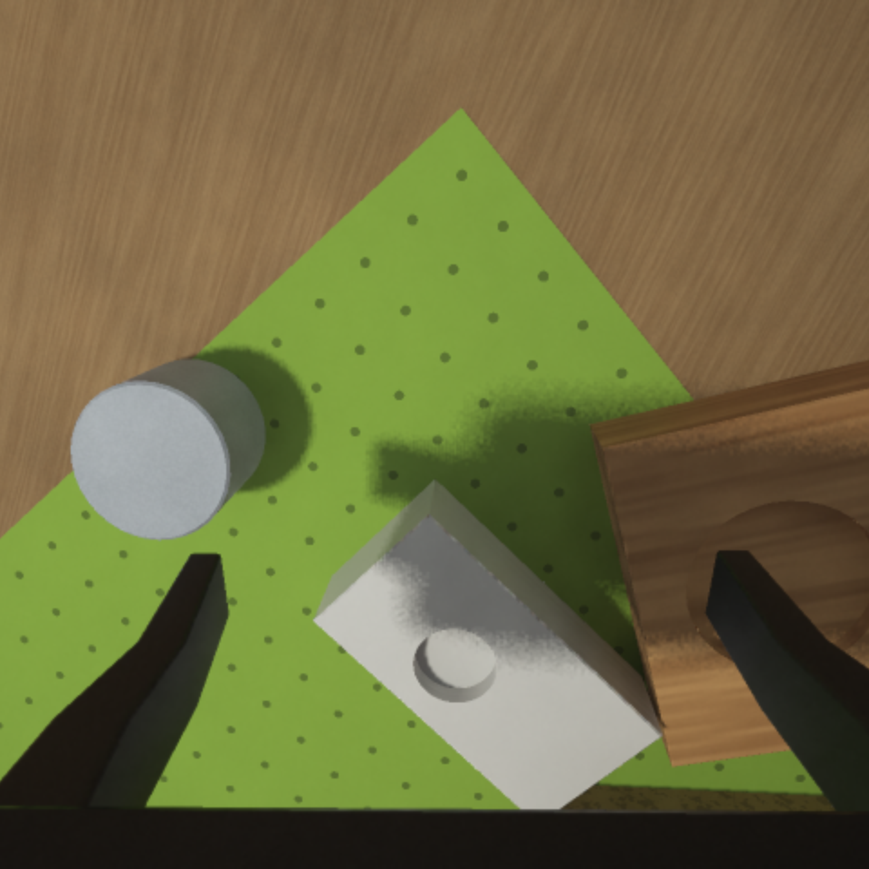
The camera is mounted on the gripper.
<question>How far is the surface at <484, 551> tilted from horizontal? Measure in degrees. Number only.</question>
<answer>90</answer>
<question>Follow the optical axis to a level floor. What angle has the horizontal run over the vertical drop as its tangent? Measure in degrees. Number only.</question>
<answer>16</answer>
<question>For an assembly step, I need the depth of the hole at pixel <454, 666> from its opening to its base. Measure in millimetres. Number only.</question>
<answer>6</answer>
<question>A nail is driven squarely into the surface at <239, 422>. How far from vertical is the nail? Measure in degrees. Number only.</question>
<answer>90</answer>
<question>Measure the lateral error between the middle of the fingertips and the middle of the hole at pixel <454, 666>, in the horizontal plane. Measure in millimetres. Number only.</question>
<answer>39</answer>
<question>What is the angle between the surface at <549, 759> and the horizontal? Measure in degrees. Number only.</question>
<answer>0</answer>
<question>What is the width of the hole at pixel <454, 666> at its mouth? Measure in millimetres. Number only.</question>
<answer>21</answer>
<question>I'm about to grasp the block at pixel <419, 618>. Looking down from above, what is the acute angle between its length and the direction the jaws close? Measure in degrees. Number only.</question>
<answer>45</answer>
